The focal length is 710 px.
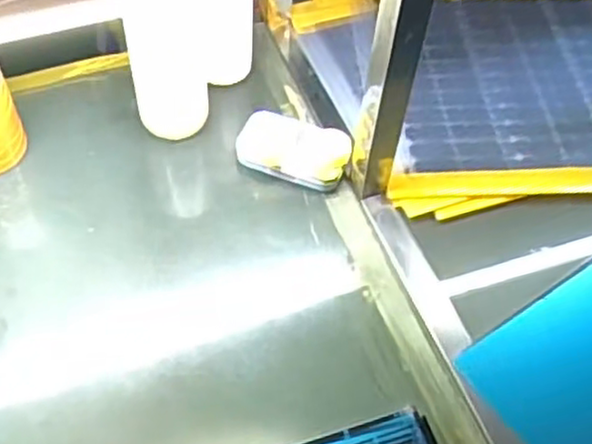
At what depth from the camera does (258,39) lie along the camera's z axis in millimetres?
801

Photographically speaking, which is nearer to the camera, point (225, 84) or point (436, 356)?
point (436, 356)

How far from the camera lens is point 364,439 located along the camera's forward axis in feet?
1.847

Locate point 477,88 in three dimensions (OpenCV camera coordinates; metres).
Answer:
(0.193, -0.142, 0.771)

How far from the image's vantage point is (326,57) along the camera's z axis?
0.798m

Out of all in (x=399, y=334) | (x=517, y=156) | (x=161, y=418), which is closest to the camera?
(x=161, y=418)

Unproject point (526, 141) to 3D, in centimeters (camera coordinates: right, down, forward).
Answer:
(23.2, -8.1, 73.0)

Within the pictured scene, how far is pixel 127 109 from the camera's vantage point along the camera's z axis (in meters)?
0.733

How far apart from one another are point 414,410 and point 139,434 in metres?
0.218

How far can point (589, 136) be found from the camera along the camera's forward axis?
73.6 cm

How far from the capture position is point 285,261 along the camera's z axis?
66.0 centimetres

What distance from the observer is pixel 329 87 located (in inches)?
30.29

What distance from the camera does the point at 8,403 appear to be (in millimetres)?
565

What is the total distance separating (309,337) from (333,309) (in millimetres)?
34

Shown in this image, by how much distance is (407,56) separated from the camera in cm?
55.5

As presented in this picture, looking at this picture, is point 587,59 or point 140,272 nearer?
point 140,272

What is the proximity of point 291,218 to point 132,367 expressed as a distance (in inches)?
8.12

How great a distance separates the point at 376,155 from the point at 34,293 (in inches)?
12.84

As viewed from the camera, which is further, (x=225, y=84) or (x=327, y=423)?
(x=225, y=84)

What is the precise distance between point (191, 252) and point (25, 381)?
0.180 metres

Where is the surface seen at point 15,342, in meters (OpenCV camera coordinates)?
(-0.238, 0.102, 0.592)

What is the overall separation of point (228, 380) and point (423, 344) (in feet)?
0.550

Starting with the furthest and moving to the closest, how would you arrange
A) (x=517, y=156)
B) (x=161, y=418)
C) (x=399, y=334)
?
(x=517, y=156), (x=399, y=334), (x=161, y=418)
